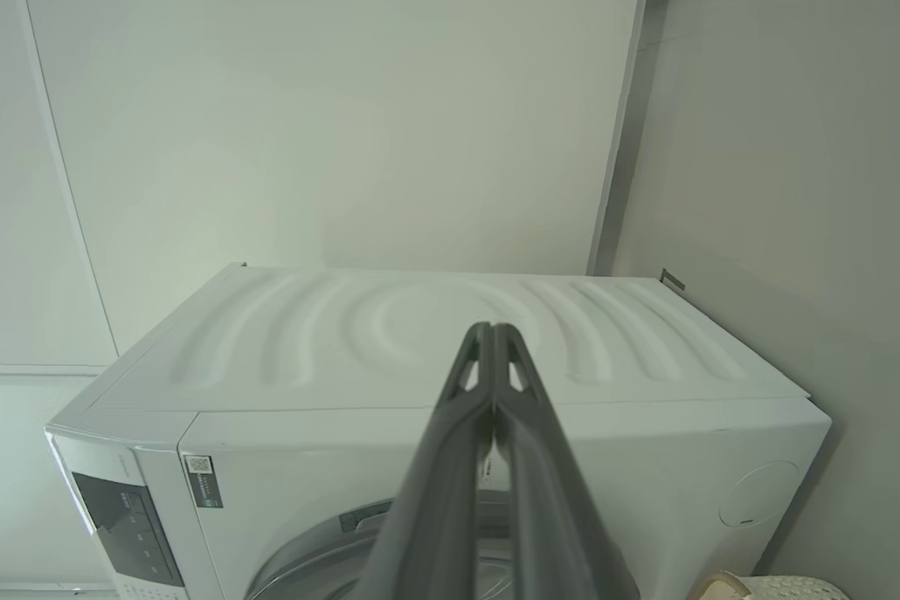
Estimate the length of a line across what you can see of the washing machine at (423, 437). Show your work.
Physical span ≈ 69.0 cm
Edges: (48, 437), (823, 437)
Span in pixels = 823 - 48 = 775 px
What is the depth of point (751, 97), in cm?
55.6
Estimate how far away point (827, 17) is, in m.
0.452
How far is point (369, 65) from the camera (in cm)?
71.3
